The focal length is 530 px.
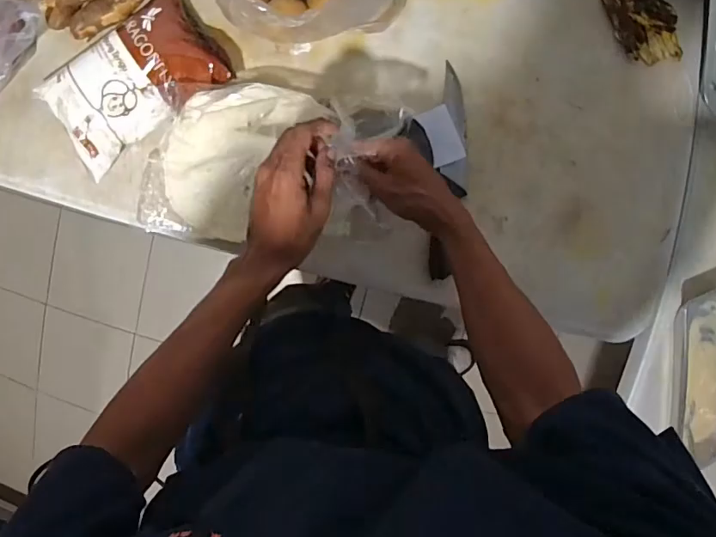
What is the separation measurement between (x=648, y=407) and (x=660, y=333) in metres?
0.12

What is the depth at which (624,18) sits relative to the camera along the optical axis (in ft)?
2.10

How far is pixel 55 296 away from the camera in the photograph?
1.41 meters

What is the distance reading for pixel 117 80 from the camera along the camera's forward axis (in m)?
0.58

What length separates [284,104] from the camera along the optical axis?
2.030 feet

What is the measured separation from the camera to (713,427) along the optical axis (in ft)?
2.56

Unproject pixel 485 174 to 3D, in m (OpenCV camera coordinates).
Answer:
(0.172, -0.122, 0.689)

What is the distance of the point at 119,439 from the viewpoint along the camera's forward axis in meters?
0.36

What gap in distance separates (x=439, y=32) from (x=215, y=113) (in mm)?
319

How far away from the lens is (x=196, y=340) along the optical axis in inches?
16.42

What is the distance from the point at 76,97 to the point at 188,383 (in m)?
0.41

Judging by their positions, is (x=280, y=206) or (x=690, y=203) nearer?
(x=280, y=206)

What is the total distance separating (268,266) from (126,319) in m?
1.18

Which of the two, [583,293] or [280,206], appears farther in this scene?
[583,293]

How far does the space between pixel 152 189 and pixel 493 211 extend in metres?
0.46

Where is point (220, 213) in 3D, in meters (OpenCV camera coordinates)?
(-0.173, -0.068, 0.649)

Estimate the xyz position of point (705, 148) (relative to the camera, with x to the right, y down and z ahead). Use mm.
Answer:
(563, -166, 699)

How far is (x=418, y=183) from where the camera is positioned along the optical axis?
1.727 ft

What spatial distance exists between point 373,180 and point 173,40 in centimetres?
31.7

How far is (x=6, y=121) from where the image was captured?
634mm
